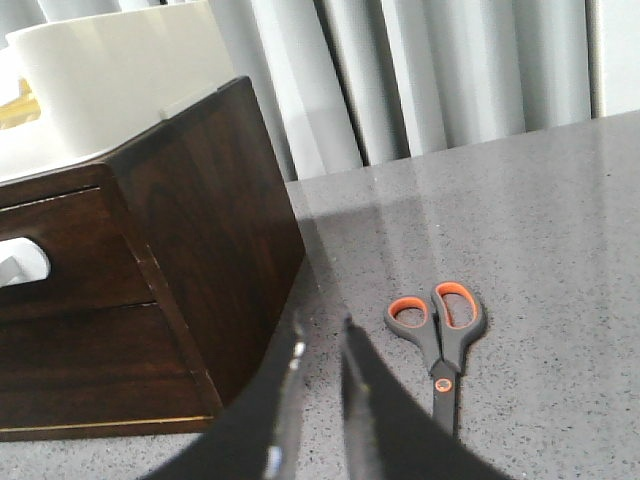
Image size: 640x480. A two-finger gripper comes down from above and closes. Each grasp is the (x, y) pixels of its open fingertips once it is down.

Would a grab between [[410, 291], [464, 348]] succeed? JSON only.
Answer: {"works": false, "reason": "finger_hits_object"}

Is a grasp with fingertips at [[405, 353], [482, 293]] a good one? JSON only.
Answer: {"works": true}

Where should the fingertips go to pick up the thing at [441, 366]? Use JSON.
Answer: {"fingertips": [[379, 333], [492, 314]]}

